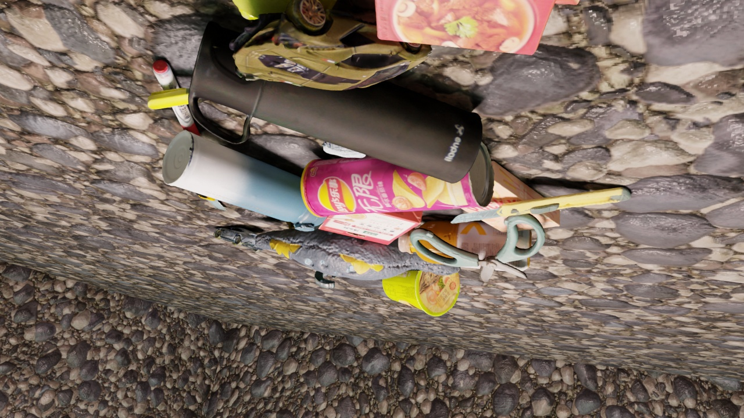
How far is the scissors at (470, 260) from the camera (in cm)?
69.9
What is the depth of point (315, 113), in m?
0.428
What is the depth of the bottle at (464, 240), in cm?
77.8
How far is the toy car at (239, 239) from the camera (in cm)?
103.8
